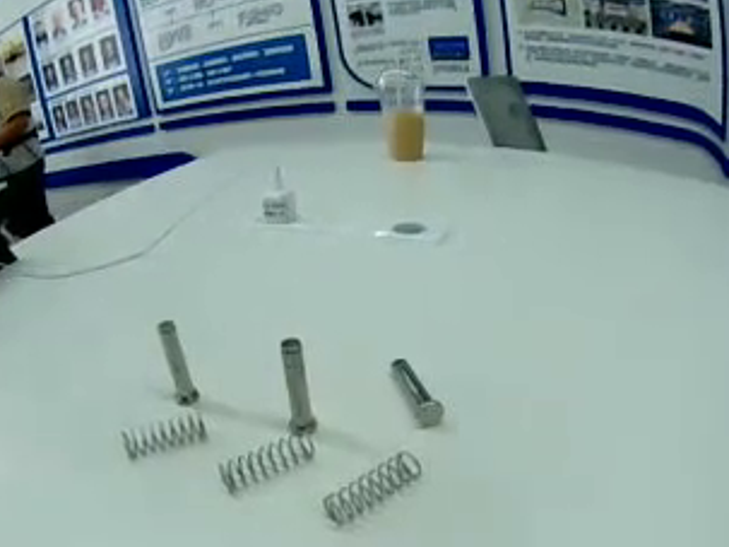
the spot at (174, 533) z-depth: 21.2cm.
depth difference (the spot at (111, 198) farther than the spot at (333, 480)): 70.1cm.
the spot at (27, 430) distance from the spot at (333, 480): 22.6cm.
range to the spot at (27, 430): 28.7cm.
